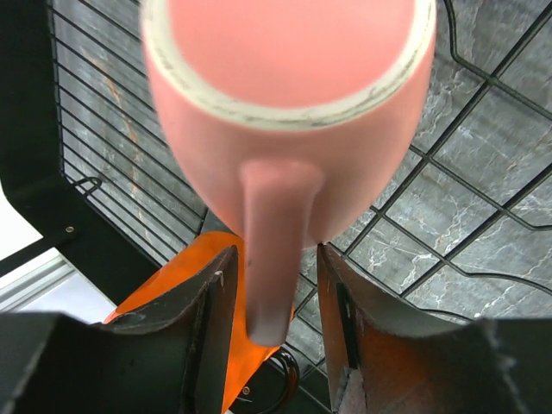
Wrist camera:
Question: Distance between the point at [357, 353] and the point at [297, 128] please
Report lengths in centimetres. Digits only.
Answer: 4.6

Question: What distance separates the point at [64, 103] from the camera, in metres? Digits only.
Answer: 0.265

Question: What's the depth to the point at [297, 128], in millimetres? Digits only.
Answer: 63

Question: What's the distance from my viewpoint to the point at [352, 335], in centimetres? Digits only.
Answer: 7.2

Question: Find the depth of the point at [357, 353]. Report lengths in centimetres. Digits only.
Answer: 6.8

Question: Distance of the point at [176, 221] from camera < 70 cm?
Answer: yes

